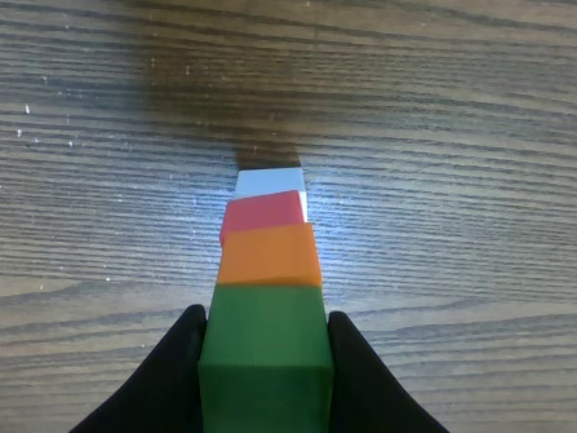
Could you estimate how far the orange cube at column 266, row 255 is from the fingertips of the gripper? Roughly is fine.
2 cm
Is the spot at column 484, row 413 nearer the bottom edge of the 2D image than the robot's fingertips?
yes
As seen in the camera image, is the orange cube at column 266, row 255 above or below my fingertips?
above
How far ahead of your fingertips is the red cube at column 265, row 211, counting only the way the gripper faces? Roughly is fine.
5 cm
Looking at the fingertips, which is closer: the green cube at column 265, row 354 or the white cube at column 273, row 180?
the green cube
